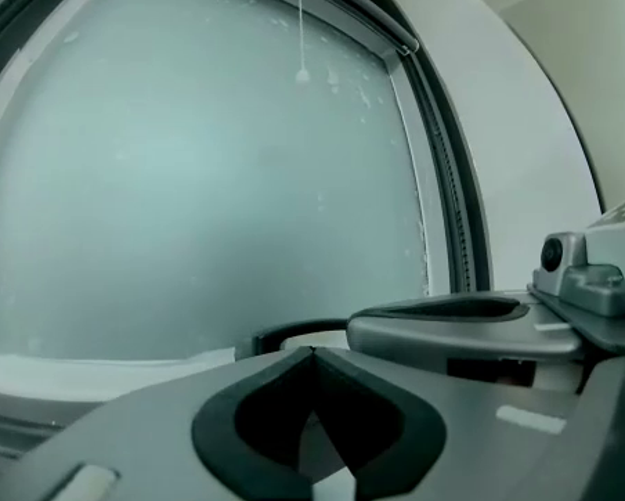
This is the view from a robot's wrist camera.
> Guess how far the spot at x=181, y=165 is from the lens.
19.9 centimeters
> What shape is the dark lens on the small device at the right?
Round
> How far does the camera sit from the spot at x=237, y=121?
24.0 centimeters
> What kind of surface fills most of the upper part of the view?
A smooth, pale blue-green, cloudy panel
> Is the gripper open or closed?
The gripper looks closed or nearly closed, as its black tips meet.
